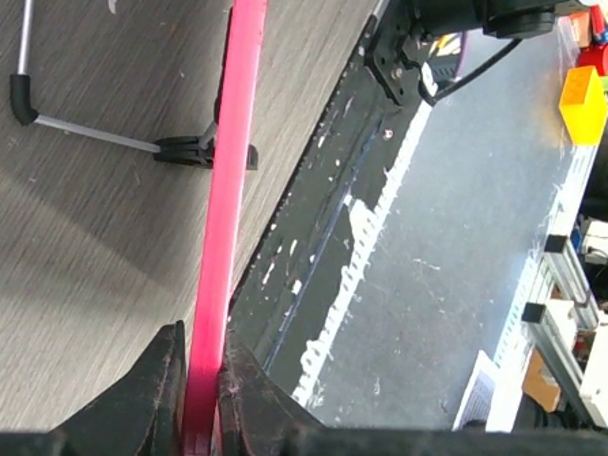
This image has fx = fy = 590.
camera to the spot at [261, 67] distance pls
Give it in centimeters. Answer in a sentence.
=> Seen from the camera, the spot at [261, 67] lies at a depth of 44.3 centimeters.
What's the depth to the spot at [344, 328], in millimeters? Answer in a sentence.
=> Seen from the camera, the spot at [344, 328] lies at a depth of 543 millimeters.
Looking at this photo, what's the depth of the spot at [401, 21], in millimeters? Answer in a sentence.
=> The estimated depth of the spot at [401, 21] from the camera is 569 millimeters.
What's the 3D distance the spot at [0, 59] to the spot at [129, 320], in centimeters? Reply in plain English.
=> Straight-line distance, the spot at [0, 59] to the spot at [129, 320]: 17.1 centimeters.
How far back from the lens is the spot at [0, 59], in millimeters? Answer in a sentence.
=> Seen from the camera, the spot at [0, 59] lies at a depth of 291 millimeters.
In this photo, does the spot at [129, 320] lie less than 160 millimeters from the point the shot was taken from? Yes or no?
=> No
